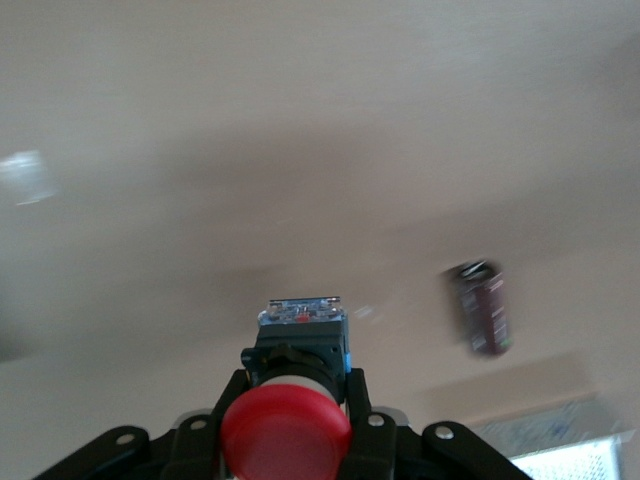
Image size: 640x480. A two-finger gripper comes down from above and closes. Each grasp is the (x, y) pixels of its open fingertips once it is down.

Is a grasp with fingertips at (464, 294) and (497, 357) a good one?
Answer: No

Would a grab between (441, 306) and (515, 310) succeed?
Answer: Yes

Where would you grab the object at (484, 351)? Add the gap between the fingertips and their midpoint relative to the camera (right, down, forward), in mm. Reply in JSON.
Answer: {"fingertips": [[443, 309], [512, 300]], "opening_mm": 48, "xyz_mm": [110, 43, 274]}

